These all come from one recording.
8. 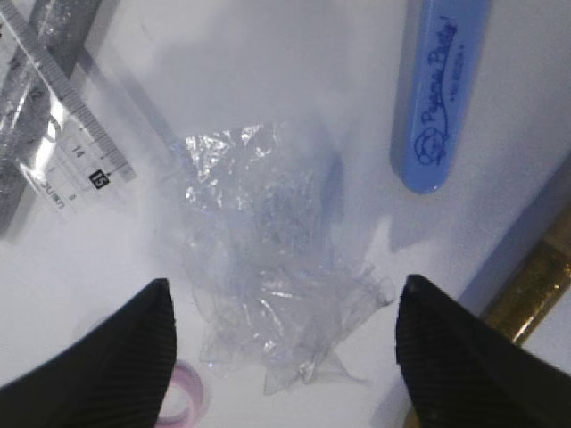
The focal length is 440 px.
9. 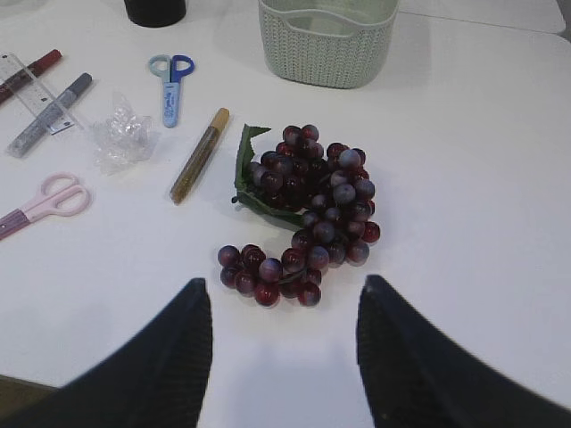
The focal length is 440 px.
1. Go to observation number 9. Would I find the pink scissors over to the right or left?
left
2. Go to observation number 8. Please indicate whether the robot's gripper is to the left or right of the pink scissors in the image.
right
